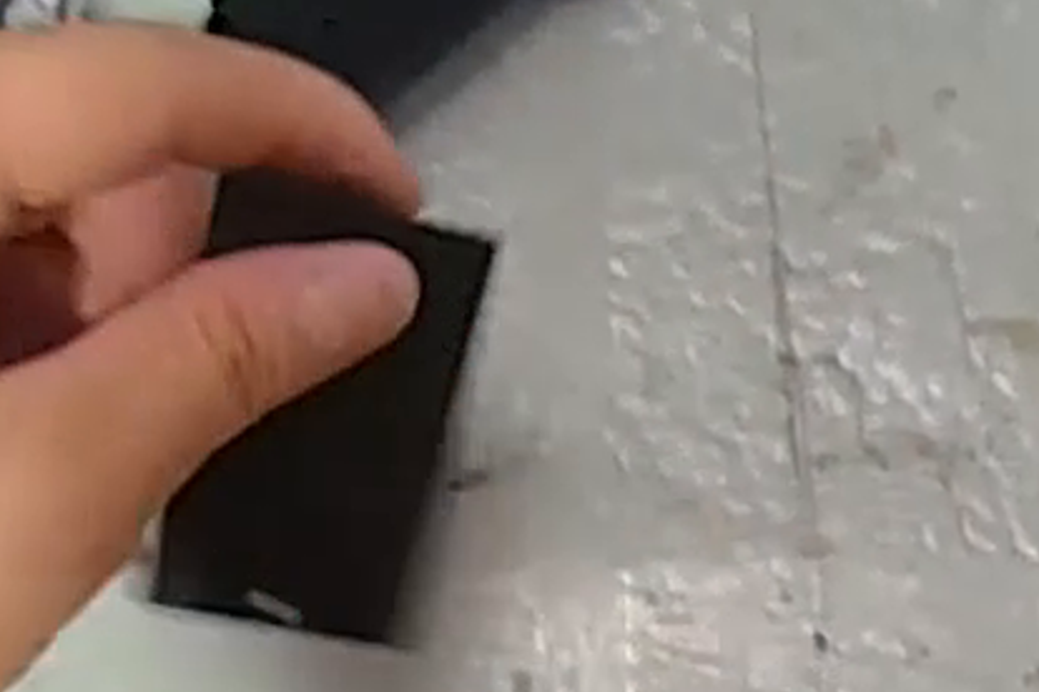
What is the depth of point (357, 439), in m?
0.230
